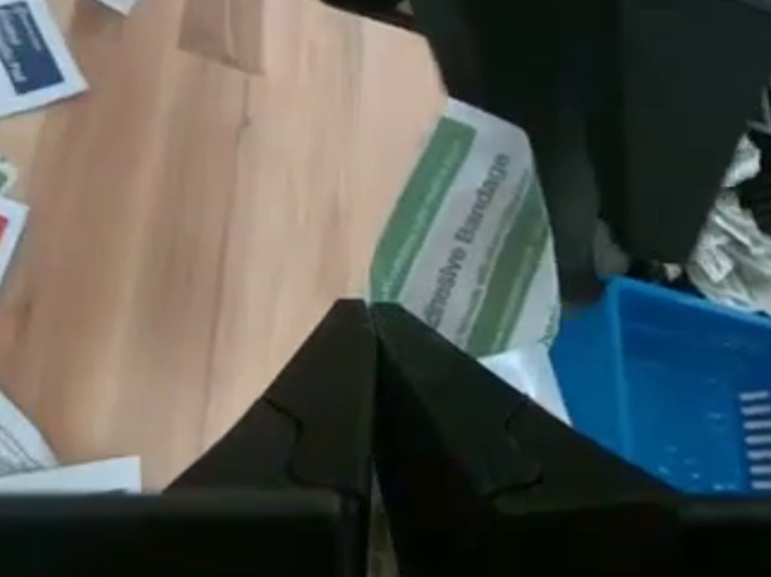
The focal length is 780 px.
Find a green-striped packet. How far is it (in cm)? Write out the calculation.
Position in the image: (463, 266)
Endpoints: (401, 194), (555, 271)
Apparent size = √((555 − 401)² + (271 − 194)²) = 172 px
Physical size ≈ 2.7 cm
Distance from the camera = focal length × physical size ÷ apparent size = 780 × 2.7 ÷ 172 = 12.2 cm
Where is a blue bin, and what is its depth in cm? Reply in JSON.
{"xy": [707, 389], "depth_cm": 38.7}
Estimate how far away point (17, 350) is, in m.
0.254
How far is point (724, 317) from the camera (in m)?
0.334
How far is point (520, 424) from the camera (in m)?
0.069
